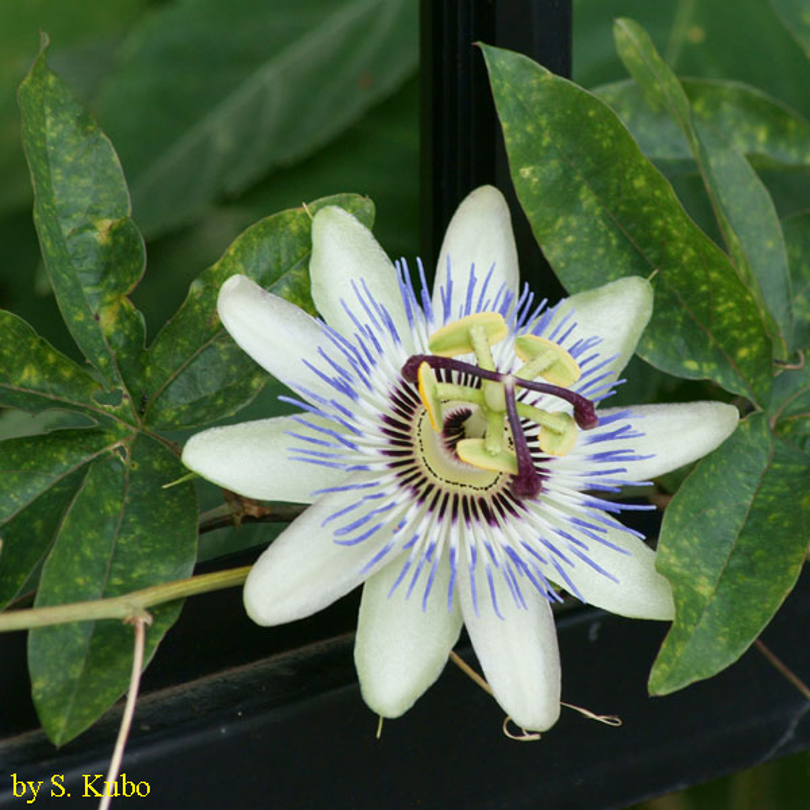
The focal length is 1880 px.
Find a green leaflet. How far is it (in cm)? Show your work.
Position in the image: (83, 226)
Endpoints: (45, 39), (128, 407)
Size in the image = √((128 − 45)² + (407 − 39)²) = 377 px
Real size ≈ 5.6 cm
Distance from the camera = focal length × real size ÷ size in the image = 1880 × 5.6 ÷ 377 = 27.9 cm
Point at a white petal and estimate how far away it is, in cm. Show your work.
Position in the image: (515, 650)
Endpoints: (481, 564), (547, 728)
Size in the image = √((547 − 481)² + (728 − 564)²) = 177 px
Real size ≈ 2.5 cm
Distance from the camera = focal length × real size ÷ size in the image = 1880 × 2.5 ÷ 177 = 26.6 cm
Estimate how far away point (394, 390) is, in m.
0.275
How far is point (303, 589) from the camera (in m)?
0.260
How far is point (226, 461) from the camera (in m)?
0.261
